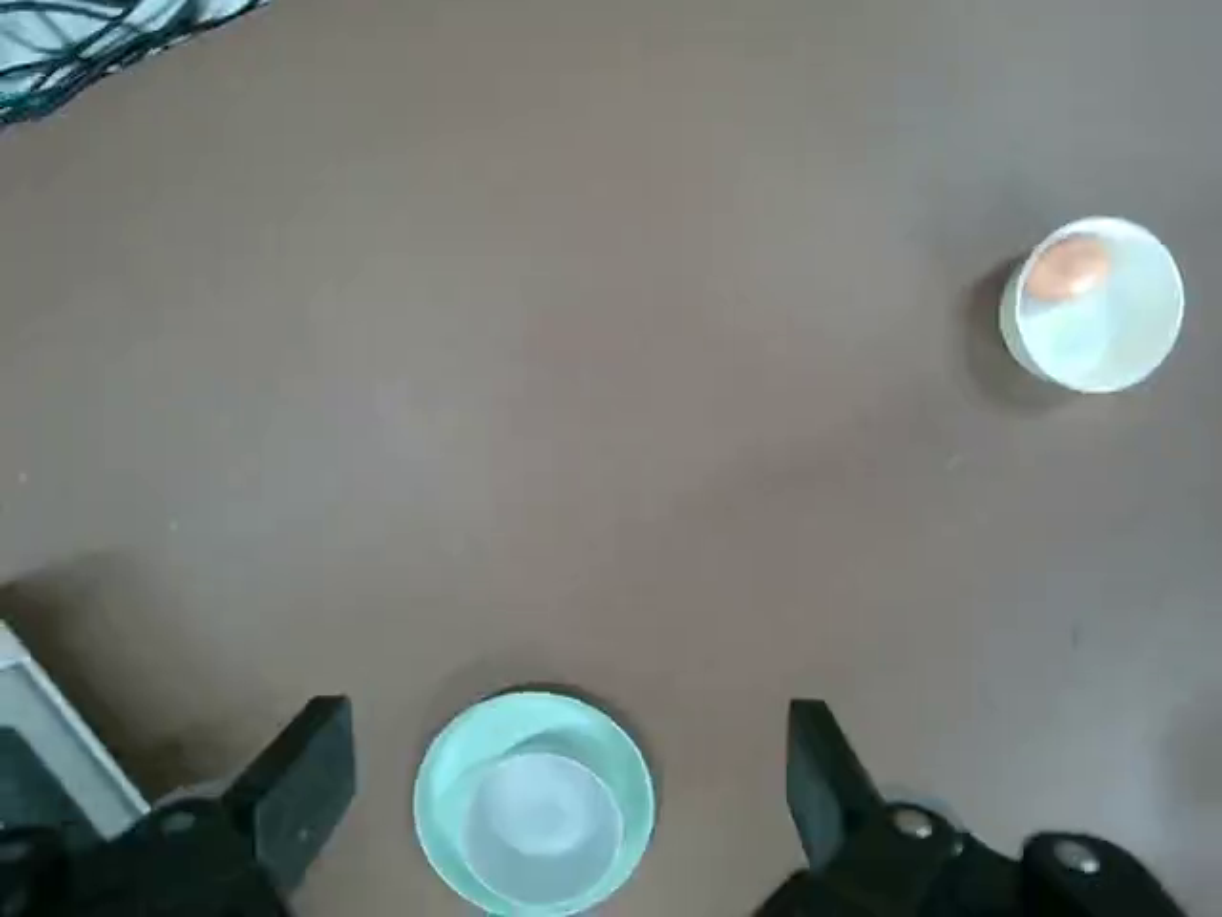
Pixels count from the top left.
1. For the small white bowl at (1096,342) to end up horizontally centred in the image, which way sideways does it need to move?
left
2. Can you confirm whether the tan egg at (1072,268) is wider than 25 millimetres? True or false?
true
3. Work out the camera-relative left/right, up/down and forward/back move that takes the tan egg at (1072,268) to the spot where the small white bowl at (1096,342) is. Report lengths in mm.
right by 37 millimetres / down by 49 millimetres / forward by 29 millimetres
